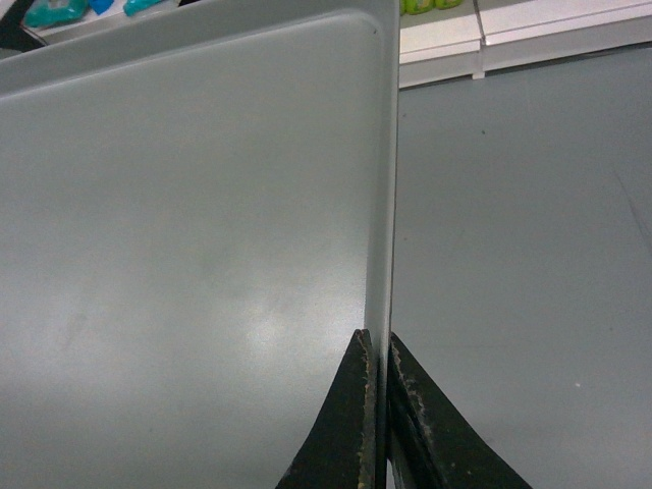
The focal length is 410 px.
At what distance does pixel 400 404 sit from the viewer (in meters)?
0.08

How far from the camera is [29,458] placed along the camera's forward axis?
120mm

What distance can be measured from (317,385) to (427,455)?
43 mm

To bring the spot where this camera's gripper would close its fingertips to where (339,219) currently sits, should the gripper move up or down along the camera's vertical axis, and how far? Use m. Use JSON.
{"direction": "up", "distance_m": 0.033}

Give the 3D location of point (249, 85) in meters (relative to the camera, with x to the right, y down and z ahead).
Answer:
(-0.035, -0.069, 0.169)

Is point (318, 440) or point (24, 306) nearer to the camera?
point (318, 440)

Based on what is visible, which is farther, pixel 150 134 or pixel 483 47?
pixel 483 47

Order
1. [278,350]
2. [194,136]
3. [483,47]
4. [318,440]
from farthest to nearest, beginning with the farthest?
[483,47], [194,136], [278,350], [318,440]

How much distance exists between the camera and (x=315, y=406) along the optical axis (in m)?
0.10

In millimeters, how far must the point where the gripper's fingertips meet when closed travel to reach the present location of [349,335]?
8

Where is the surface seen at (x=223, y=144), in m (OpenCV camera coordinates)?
(-0.042, -0.041, 0.156)

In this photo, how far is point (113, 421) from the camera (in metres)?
0.12

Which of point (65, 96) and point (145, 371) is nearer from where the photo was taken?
point (145, 371)

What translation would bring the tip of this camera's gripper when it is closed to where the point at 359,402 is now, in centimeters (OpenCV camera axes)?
(-0.5, 0.4, -2.8)

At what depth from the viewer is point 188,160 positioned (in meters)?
0.16

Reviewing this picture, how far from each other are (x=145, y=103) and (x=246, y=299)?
120 mm

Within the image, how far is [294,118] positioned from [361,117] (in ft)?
0.09

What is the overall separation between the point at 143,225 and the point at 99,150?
5.8cm

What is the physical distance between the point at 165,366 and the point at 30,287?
0.251 ft

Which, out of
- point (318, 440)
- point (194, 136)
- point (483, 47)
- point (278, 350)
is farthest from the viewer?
point (483, 47)

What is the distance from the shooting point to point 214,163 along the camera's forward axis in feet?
0.50

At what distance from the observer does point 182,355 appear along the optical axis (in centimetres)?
11.9

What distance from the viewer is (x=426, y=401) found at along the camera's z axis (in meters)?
0.07

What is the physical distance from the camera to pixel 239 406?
0.11 m

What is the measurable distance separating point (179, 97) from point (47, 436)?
13.7 centimetres

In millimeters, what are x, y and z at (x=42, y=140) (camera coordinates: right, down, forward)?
(-143, -55, 200)

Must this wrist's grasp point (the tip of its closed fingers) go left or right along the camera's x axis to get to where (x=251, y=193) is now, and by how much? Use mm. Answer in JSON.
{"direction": "left", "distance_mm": 37}
